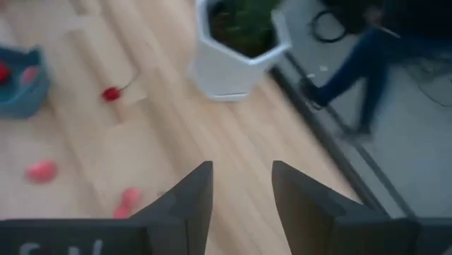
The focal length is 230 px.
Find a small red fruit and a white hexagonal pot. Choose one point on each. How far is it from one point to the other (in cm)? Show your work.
Small red fruit: pixel (111, 93), depth ≈ 37.4 cm
White hexagonal pot: pixel (224, 73), depth ≈ 34.3 cm
Gap across the image ≈ 18.7 cm
Depth gap = 37.4 − 34.3 = 3.1 cm
Straight-line distance = √(gap across the image² + depth gap²) = √(18.7² + 3.1²) = 19.0 cm
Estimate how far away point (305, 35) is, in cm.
190.1
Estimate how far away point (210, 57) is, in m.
0.327
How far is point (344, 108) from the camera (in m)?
1.697
